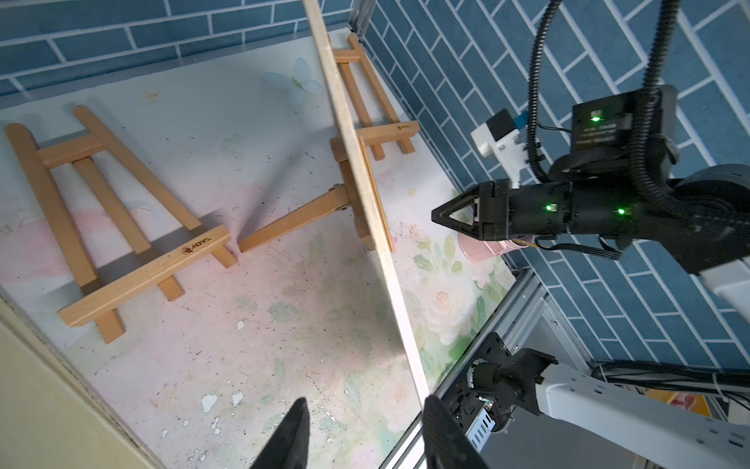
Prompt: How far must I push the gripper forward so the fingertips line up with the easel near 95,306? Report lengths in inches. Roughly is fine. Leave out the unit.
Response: 7

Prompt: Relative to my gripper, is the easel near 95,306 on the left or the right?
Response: left

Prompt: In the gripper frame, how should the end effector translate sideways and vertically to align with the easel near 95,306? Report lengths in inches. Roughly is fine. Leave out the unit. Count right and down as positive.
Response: [-12, 4]

